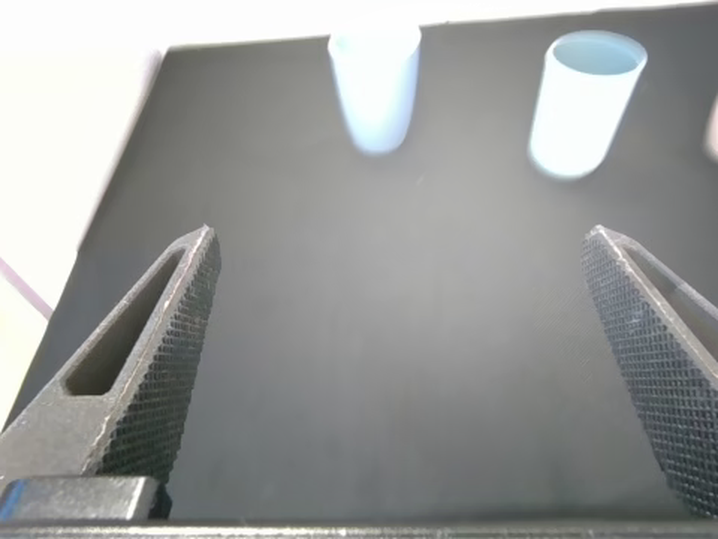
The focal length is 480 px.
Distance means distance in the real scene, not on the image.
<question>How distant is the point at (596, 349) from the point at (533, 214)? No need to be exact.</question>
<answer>~13 centimeters.</answer>
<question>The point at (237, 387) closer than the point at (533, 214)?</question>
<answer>Yes.</answer>
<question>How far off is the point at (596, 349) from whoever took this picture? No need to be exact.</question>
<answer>~33 centimeters.</answer>
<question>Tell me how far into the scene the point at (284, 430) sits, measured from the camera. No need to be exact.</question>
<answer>~31 centimeters.</answer>
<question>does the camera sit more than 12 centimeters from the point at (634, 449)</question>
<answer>Yes.</answer>
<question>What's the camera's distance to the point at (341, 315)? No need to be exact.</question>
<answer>~37 centimeters.</answer>
